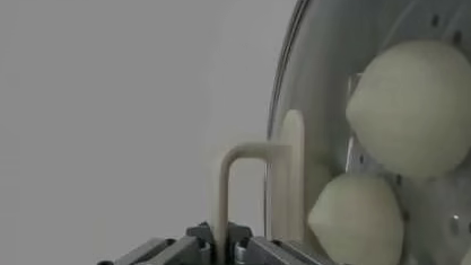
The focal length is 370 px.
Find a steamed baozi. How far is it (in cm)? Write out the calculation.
Position in the image: (412, 107)
Endpoints: (387, 169), (449, 45)
Apparent size = √((449 - 387)² + (169 - 45)²) = 139 px
True size ≈ 7.7 cm
Depth = focal length · true size / apparent size = 370 · 7.7 / 139 = 20.5 cm
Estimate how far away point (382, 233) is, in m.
0.248
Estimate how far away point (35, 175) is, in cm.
51.7
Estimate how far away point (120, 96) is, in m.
0.512
